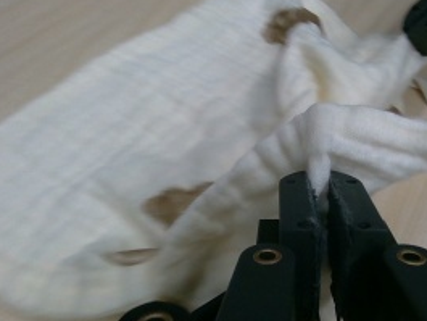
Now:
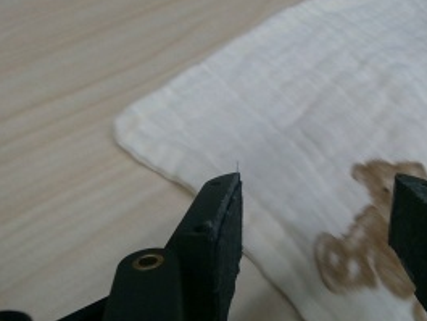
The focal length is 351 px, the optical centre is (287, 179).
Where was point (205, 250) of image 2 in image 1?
on the gripper
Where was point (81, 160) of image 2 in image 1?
out of view
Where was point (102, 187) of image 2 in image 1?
out of view
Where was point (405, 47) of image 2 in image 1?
[226, 77]
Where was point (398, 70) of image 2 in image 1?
[218, 104]
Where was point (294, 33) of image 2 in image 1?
[102, 83]
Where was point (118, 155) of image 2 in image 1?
out of view
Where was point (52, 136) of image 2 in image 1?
out of view
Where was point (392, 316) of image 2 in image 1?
out of view
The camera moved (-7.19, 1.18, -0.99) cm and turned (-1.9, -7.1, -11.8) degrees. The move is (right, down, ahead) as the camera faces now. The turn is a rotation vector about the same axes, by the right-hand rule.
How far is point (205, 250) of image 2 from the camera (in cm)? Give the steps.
In image 1: it moves with the camera, so can't triangulate
Depth by eye ≈ 7.2 cm
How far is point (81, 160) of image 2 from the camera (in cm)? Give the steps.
In image 1: out of view, so can't triangulate
Depth by eye ≈ 16.2 cm
